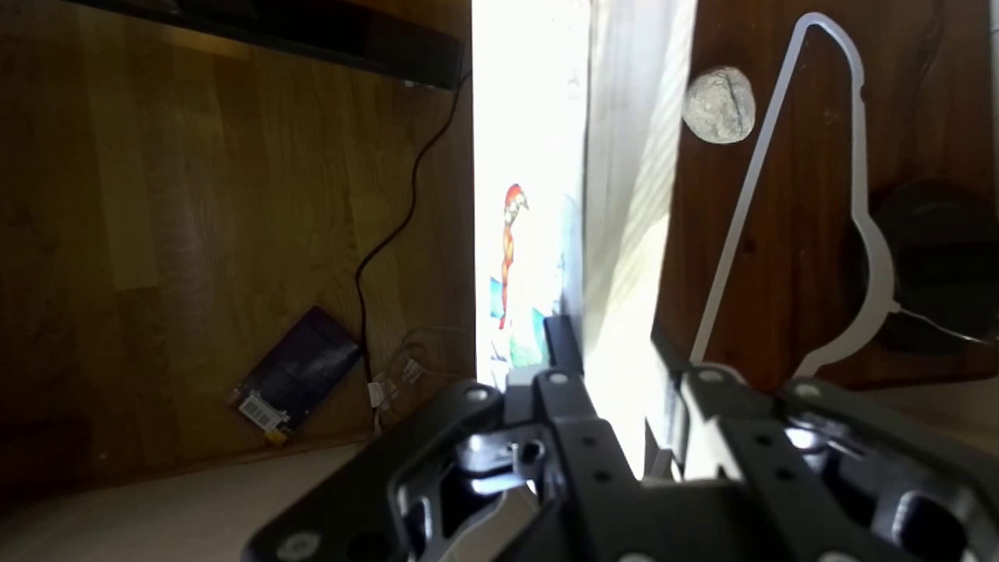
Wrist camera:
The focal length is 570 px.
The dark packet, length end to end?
19.4 cm.

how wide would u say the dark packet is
11.0 cm.

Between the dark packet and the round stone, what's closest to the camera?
The round stone.

